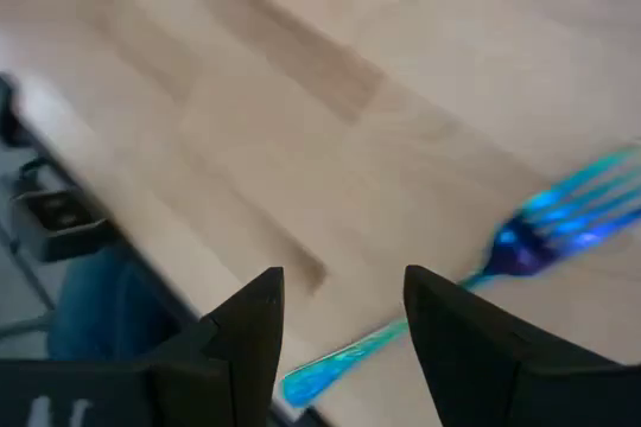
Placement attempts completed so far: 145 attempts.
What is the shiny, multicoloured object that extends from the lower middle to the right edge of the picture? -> The object is a fork.
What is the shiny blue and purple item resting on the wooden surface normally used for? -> It is normally used for picking up food and eating it.
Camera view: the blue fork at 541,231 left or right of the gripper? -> right
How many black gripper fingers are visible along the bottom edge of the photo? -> There are two black gripper fingers visible.
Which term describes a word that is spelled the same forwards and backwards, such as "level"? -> Such a word is called a palindrome.
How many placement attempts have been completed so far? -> A total of 145 attempts have been completed so far.
